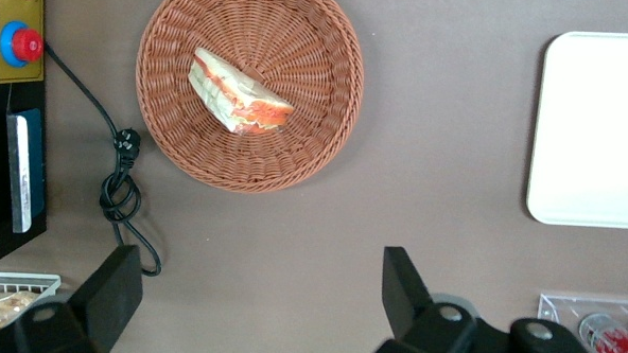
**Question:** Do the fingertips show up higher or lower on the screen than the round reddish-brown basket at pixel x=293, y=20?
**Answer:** lower

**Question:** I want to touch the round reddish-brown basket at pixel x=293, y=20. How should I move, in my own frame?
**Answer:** 0.011 meters to the right / 0.120 meters up / 0.412 meters forward

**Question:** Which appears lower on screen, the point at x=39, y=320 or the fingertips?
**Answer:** the point at x=39, y=320

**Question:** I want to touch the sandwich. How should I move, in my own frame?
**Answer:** 0.051 meters to the left / 0.027 meters up / 0.312 meters forward

